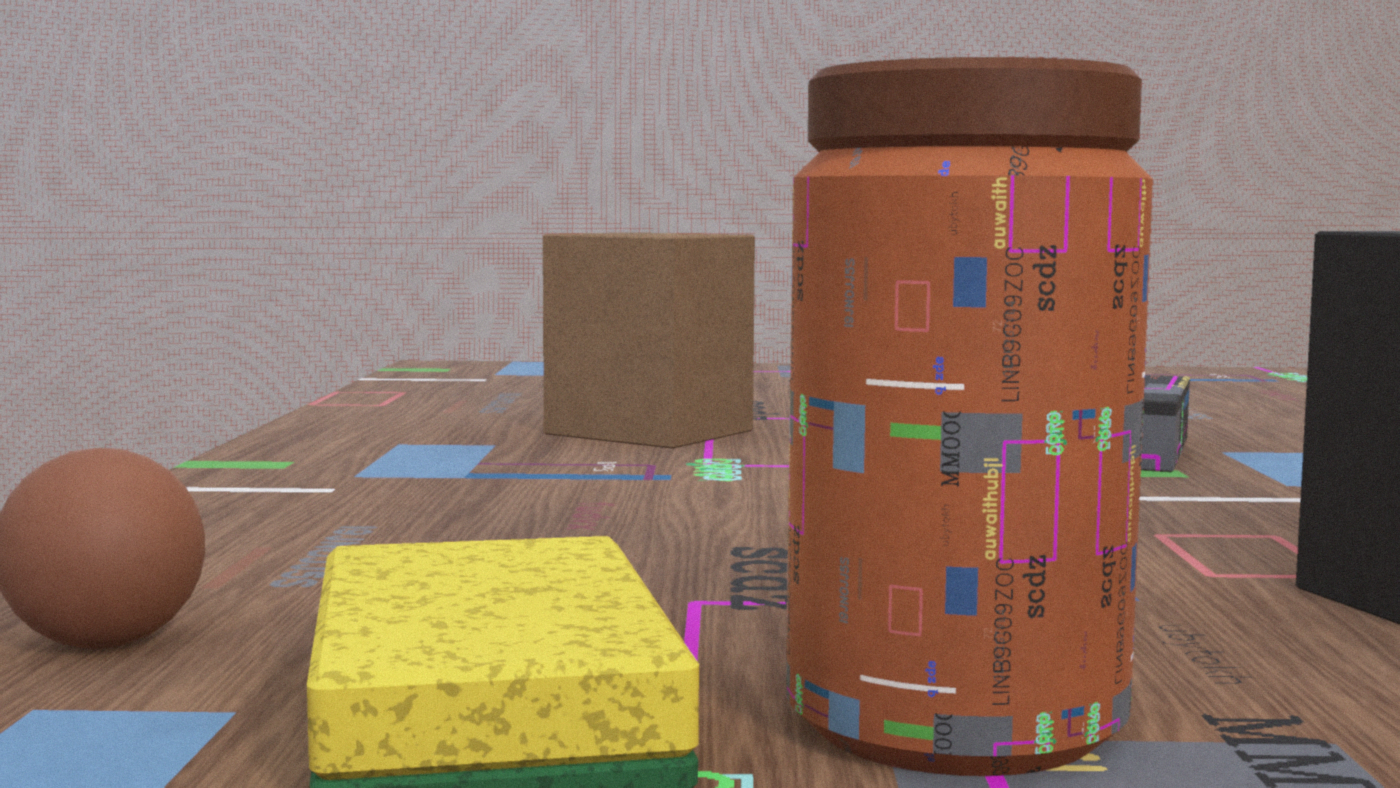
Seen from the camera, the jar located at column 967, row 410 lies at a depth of 26.6 centimeters.
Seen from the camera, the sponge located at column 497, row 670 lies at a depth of 26.2 centimeters.
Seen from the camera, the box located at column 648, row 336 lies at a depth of 65.0 centimeters.
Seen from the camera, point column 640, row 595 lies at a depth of 31.0 centimeters.
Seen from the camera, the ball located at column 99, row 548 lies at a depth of 33.5 centimeters.
